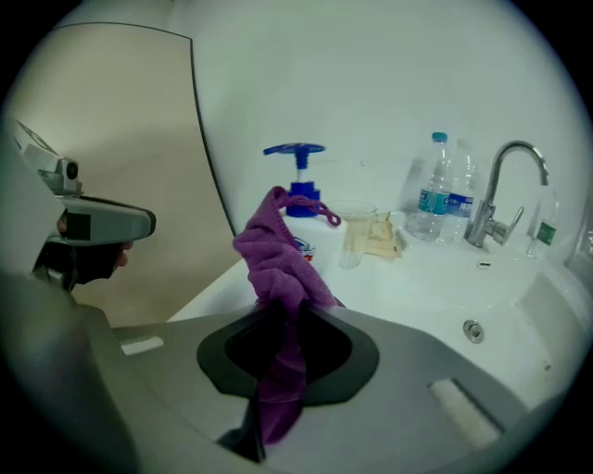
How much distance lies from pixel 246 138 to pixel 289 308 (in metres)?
0.50

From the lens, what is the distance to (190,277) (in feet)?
1.33

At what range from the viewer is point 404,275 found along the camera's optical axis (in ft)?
0.64

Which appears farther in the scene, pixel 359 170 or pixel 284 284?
pixel 359 170

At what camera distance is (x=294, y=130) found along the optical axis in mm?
334

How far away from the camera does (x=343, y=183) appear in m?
0.35

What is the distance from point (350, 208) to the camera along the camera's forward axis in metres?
0.31

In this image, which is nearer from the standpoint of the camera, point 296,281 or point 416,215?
point 296,281

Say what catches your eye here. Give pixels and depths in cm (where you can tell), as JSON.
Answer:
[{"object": "clear glass", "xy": [356, 230]}, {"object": "dispenser", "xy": [298, 185], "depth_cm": 12.1}, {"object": "purple cloth", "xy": [278, 268], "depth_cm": 10.6}]

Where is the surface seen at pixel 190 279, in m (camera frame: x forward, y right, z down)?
(0.405, -0.369, 0.155)

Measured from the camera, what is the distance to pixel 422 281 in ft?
0.57

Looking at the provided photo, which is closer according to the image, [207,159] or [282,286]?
[282,286]

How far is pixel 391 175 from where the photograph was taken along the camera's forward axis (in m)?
0.29

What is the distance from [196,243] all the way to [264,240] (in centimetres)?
45.7

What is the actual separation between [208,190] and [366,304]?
1.924 ft

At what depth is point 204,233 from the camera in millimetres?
457

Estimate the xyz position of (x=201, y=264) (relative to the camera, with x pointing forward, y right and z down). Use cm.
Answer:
(44.2, -34.3, 10.8)

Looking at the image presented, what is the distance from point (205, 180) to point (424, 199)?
66.4 cm
